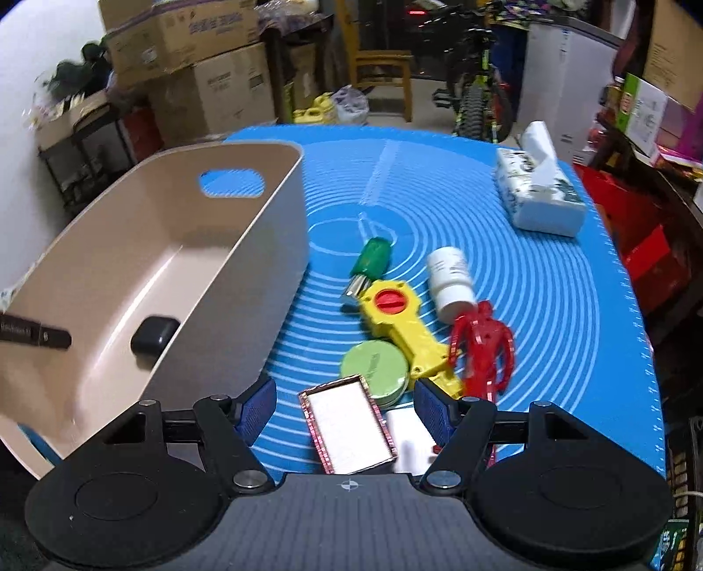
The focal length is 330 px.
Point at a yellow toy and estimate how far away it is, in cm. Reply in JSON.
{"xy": [389, 306], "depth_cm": 26.3}
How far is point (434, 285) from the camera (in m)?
0.27
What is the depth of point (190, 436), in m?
0.08
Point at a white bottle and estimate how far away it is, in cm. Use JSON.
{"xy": [450, 280], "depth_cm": 26.0}
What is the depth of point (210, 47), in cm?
70.7
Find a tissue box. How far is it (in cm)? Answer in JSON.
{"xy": [557, 211], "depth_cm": 31.9}
